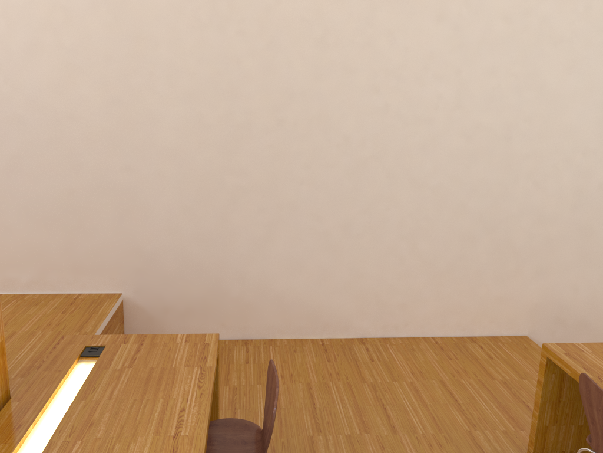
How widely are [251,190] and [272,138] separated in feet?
1.32

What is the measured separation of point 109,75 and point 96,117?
29 cm

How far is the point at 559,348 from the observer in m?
2.58

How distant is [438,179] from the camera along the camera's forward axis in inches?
152

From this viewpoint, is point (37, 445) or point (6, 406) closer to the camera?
point (37, 445)

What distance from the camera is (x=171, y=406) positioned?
1979 mm

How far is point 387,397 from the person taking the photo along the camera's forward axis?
127 inches

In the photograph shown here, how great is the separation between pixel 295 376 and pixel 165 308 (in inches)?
44.2

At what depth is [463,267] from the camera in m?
4.04

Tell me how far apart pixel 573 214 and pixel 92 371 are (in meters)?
3.57

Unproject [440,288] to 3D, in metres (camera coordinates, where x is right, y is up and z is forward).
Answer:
(1.08, -0.48, 4.06)

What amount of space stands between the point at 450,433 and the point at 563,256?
77.2 inches

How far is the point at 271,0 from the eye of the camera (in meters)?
3.48

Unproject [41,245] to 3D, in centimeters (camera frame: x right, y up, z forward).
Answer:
(-183, -13, 368)

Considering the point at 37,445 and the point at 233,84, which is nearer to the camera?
the point at 37,445

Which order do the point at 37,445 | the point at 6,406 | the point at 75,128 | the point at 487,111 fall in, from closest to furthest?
the point at 37,445
the point at 6,406
the point at 75,128
the point at 487,111

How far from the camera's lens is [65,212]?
364 cm

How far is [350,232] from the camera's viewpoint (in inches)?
153

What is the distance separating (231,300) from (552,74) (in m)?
2.87

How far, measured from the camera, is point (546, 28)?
3.70 meters

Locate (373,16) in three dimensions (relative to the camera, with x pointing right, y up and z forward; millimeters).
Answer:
(489, 1434, 3567)

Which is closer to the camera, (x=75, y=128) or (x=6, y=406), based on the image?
(x=6, y=406)

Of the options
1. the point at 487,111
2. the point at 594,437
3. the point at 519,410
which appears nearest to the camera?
the point at 594,437
